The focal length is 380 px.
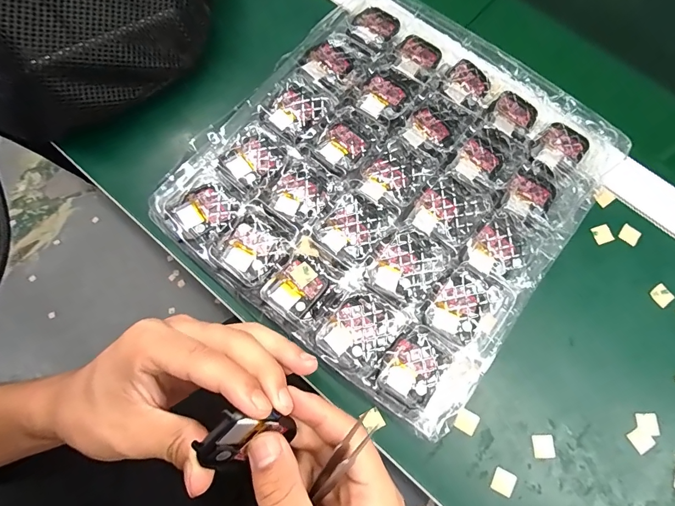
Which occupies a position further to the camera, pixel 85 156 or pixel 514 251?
pixel 85 156

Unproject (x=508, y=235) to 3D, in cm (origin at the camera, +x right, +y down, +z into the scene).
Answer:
(12.6, -1.3, 27.3)

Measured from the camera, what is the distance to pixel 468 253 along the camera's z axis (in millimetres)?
273

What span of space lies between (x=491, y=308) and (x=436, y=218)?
75 mm

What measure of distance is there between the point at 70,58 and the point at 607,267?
1.554ft

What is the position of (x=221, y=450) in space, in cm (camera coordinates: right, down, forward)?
(-5.7, 9.8, 19.4)

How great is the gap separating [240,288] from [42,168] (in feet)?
3.840

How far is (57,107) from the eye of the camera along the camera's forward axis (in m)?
0.330

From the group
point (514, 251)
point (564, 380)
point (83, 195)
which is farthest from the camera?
point (83, 195)

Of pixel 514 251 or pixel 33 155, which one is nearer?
pixel 514 251

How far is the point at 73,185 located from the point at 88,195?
0.050 metres

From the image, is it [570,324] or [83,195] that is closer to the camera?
[570,324]

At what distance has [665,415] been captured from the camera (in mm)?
284

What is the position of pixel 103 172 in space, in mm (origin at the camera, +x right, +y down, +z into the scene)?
(-218, -76, 364)

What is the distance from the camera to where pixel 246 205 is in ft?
0.966

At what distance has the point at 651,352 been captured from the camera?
0.973 feet

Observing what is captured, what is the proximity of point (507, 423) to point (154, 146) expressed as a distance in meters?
0.400

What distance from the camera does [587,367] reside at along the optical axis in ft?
0.981

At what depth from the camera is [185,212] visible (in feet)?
0.981

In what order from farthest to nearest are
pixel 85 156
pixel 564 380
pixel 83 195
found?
pixel 83 195, pixel 85 156, pixel 564 380

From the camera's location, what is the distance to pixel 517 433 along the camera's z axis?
28.9 centimetres

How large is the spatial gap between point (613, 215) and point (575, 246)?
0.157 feet

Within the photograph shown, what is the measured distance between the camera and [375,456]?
7.97 inches
